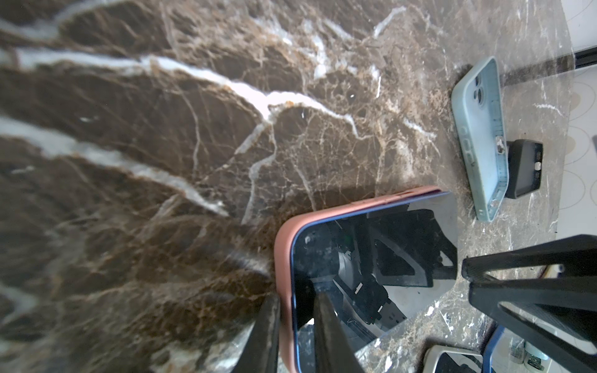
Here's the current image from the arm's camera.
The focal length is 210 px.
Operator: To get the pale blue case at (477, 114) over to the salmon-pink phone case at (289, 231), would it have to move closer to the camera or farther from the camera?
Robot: closer
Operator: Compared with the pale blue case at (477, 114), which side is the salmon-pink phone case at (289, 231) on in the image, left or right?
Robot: left
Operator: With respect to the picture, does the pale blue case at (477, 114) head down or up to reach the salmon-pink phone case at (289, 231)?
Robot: down
